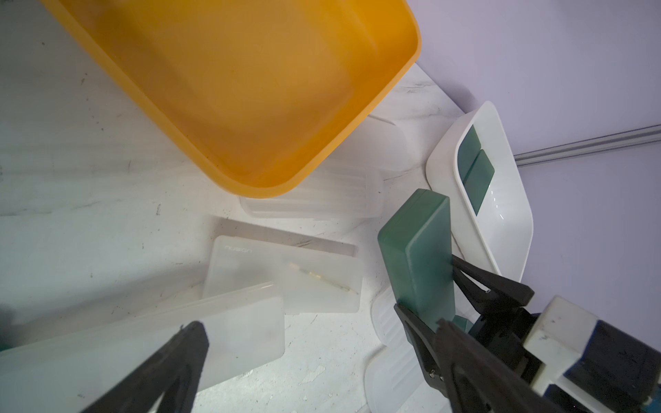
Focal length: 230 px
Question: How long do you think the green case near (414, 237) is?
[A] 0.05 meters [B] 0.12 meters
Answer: B

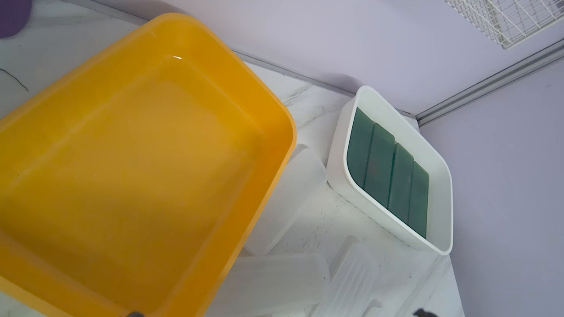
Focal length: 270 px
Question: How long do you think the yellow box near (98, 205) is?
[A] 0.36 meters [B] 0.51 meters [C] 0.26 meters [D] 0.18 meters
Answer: A

